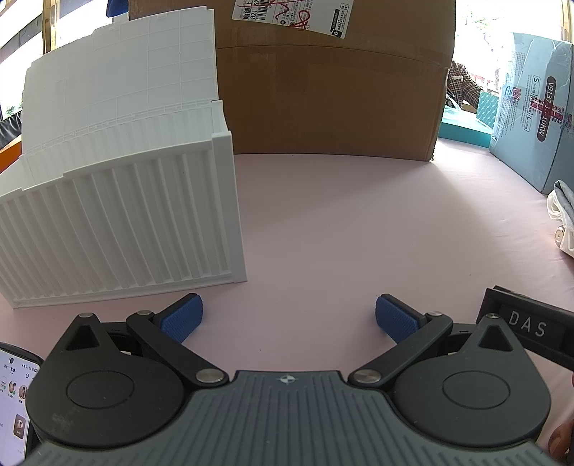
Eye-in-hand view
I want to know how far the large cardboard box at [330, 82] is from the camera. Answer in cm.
26.9

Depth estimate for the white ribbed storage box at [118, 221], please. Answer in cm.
12.1

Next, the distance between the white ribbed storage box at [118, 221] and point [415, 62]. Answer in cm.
33.4

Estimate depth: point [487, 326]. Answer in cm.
7.2

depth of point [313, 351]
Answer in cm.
13.2

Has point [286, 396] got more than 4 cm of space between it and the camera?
Yes

